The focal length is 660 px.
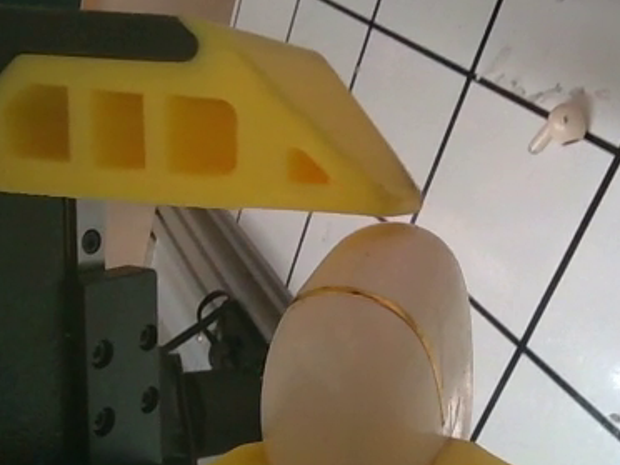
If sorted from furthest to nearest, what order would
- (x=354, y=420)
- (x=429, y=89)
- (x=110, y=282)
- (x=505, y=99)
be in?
(x=429, y=89) > (x=505, y=99) > (x=110, y=282) > (x=354, y=420)

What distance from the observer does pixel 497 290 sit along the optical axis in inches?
12.64

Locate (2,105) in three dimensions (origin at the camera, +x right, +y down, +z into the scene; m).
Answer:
(-0.045, -0.018, 0.098)

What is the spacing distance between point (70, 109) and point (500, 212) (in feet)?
0.85

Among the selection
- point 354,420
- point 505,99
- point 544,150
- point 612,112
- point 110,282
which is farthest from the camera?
point 505,99

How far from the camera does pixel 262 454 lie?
0.09 metres

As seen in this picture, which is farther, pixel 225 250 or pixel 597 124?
pixel 225 250

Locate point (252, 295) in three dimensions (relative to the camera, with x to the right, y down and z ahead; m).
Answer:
(-0.047, 0.052, 0.545)

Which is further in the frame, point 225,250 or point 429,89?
point 225,250

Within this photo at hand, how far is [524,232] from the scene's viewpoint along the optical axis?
0.31 m

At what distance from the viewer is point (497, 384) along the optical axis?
0.32 metres

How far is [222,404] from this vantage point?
0.46 m

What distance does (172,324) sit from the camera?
2.278 ft

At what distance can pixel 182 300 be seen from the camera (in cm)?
67.3

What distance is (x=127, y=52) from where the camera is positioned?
0.09 meters

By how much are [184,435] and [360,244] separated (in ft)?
1.23

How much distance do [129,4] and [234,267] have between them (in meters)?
0.27

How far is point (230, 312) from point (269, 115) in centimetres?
48.0

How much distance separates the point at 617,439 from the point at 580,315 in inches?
2.08

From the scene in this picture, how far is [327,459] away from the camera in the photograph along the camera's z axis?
0.08 m

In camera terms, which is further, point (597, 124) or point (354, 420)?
point (597, 124)

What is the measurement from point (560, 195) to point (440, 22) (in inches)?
5.08

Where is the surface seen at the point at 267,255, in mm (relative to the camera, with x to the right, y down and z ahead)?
(-33, 19, 523)
